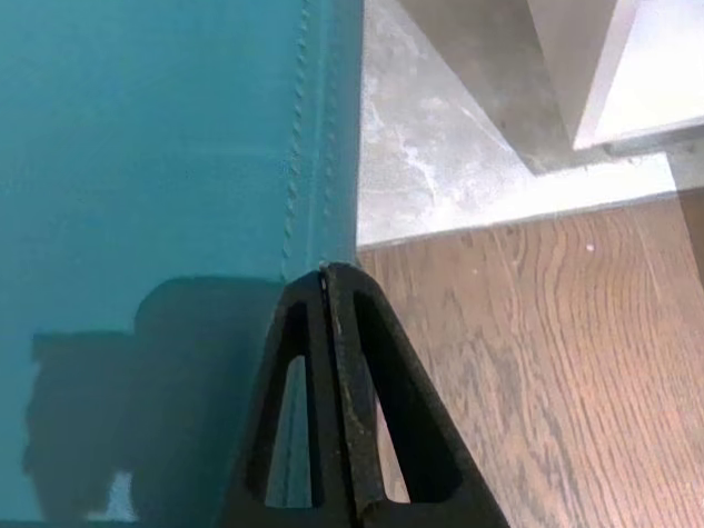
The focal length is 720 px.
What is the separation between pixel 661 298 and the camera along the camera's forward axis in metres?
0.769

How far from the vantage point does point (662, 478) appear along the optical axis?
696 mm

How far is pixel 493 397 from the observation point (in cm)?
74.3

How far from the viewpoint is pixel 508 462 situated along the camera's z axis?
0.713 m

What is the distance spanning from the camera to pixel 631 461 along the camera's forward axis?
70.5 centimetres

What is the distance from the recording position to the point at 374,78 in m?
0.929

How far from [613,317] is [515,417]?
0.146 meters

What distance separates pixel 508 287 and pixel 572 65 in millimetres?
228

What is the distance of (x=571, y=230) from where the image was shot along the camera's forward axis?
2.658ft

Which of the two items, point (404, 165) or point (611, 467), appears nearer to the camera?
point (611, 467)

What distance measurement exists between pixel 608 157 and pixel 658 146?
0.054m

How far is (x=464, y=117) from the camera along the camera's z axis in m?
0.888

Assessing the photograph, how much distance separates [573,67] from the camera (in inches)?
27.78

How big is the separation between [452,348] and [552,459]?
14.7cm

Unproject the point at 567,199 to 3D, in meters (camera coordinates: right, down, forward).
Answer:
(0.233, -0.069, 0.826)

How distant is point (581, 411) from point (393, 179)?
33.2 centimetres

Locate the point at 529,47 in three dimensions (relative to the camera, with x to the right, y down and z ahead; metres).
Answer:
(0.211, -0.261, 0.921)

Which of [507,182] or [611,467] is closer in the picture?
[611,467]

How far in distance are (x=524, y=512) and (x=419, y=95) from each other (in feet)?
1.647

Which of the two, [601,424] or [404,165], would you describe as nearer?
[601,424]

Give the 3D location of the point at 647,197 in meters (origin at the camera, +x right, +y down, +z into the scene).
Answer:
(0.314, -0.069, 0.817)
